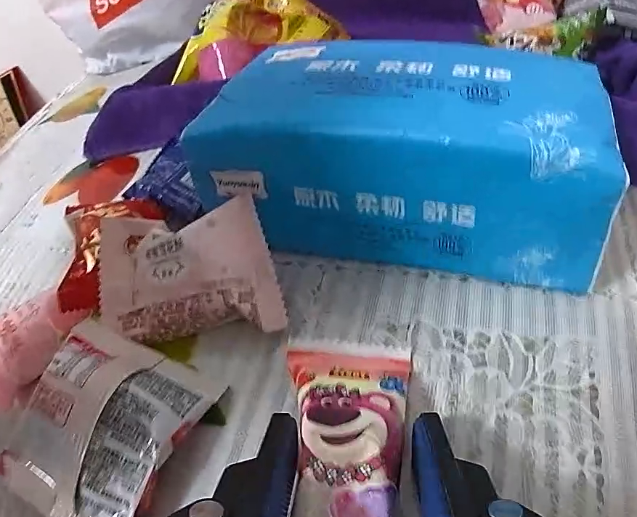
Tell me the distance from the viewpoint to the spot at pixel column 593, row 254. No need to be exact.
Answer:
13 centimeters
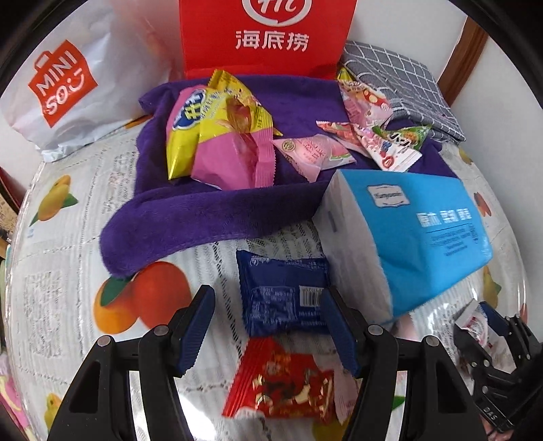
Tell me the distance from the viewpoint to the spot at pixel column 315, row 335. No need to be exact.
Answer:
12 centimeters
